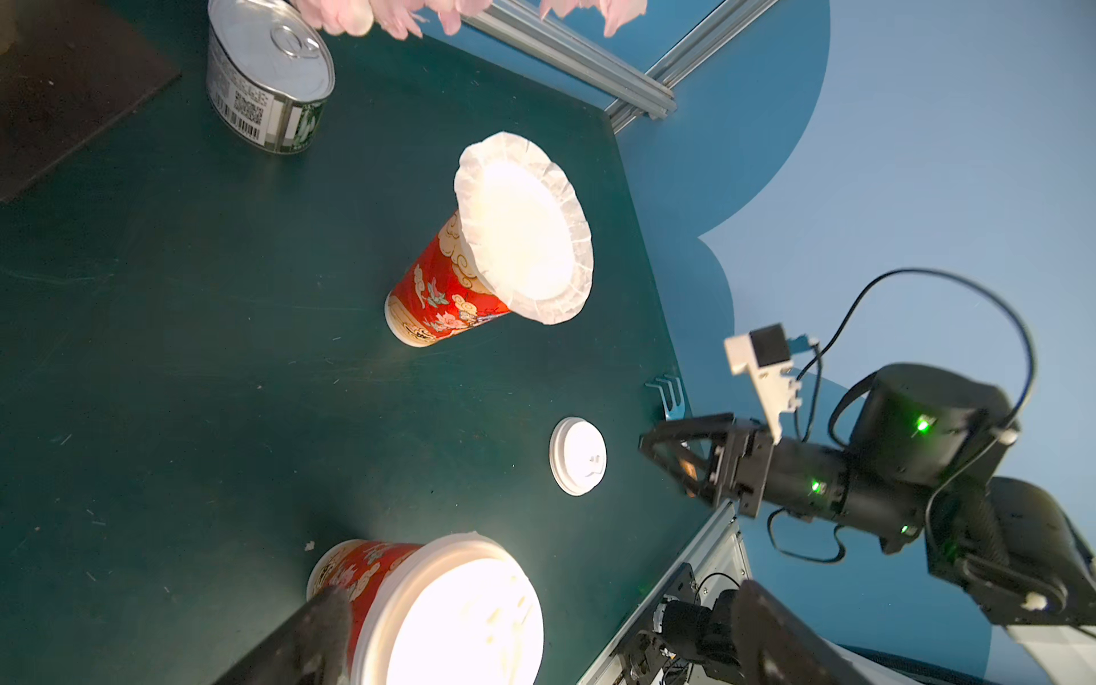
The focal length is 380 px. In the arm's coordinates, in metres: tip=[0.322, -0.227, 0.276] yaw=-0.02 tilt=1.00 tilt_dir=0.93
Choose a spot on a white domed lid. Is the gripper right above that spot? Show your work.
White domed lid: at (456, 617)
Going straight down, the gripper lands at: (303, 523)
Error right in the picture ≈ 0.029 m
Error up in the picture ≈ -0.029 m
Picture right, in the arm's axes = (cos(yaw), sin(yaw)) = (cos(-0.02), sin(-0.02)) = (1.000, -0.020)
Picture up, in the arm's axes = (-sin(yaw), cos(yaw)) = (0.020, 1.000)
Move = error right × picture right + error up × picture up = 0.029 × (1.000, -0.020) + (-0.029) × (0.020, 1.000) = (0.028, -0.030) m
New position = tip + move = (0.322, -0.227) + (0.028, -0.030) = (0.350, -0.257) m
Distance to move = √(0.028² + (-0.030)²) = 0.041 m
Lined up (within 0.02 m)? 0.041 ≥ 0.02, so no
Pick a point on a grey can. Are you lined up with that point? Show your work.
Grey can: at (270, 76)
Going straight down, the gripper lands at: (303, 523)
Error right in the picture ≈ -0.076 m
Error up in the picture ≈ 0.279 m
Picture right, in the arm's axes = (cos(yaw), sin(yaw)) = (cos(-0.02), sin(-0.02)) = (1.000, -0.020)
Picture up, in the arm's axes = (-sin(yaw), cos(yaw)) = (0.020, 1.000)
Move = error right × picture right + error up × picture up = -0.076 × (1.000, -0.020) + 0.279 × (0.020, 1.000) = (-0.070, 0.281) m
New position = tip + move = (0.322, -0.227) + (-0.070, 0.281) = (0.252, 0.054) m
Distance to move = √((-0.070)² + 0.281²) = 0.290 m
Lined up (within 0.02 m)? 0.290 ≥ 0.02, so no
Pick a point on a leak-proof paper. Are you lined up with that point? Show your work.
Leak-proof paper: at (525, 228)
Going straight down, the gripper lands at: (303, 523)
Error right in the picture ≈ 0.069 m
Error up in the picture ≈ 0.175 m
Picture right, in the arm's axes = (cos(yaw), sin(yaw)) = (cos(-0.02), sin(-0.02)) = (1.000, -0.020)
Picture up, in the arm's axes = (-sin(yaw), cos(yaw)) = (0.020, 1.000)
Move = error right × picture right + error up × picture up = 0.069 × (1.000, -0.020) + 0.175 × (0.020, 1.000) = (0.073, 0.174) m
New position = tip + move = (0.322, -0.227) + (0.073, 0.174) = (0.395, -0.053) m
Distance to move = √(0.073² + 0.174²) = 0.189 m
Lined up (within 0.02 m)? 0.189 ≥ 0.02, so no
